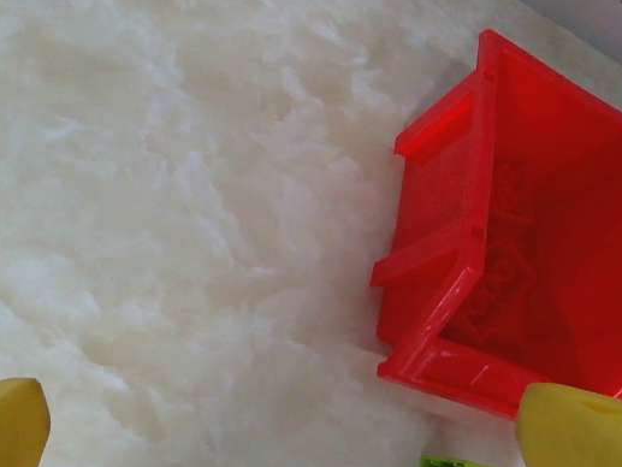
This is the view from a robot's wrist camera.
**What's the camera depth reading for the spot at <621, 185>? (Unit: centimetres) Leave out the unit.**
27.4

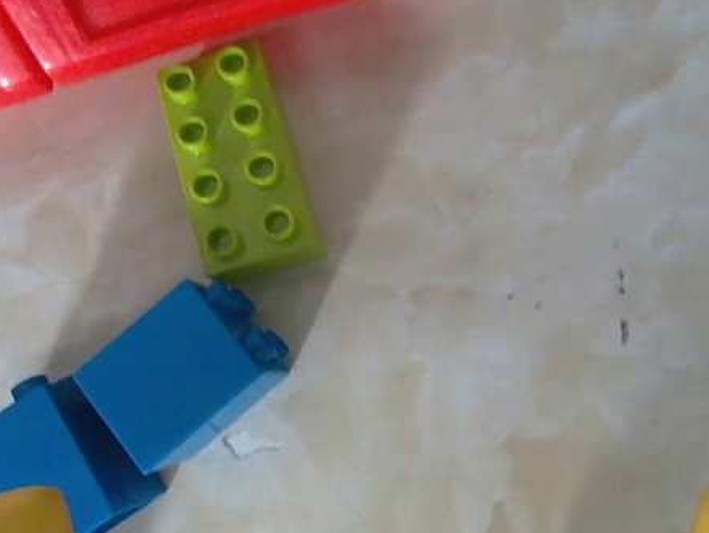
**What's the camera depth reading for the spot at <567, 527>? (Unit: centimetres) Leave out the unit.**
17.0

